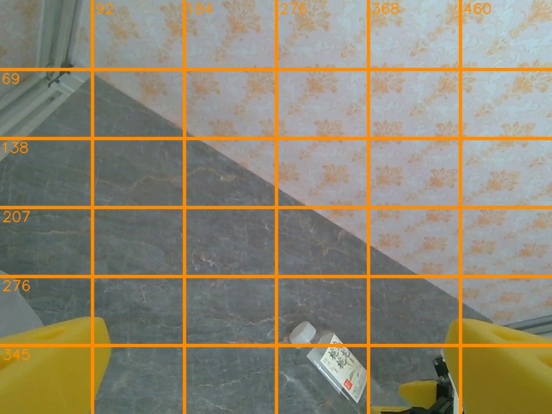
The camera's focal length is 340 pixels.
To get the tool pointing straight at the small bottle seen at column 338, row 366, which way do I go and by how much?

9.1 cm right and 34.7 cm down.

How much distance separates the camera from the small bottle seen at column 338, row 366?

48.8 cm.

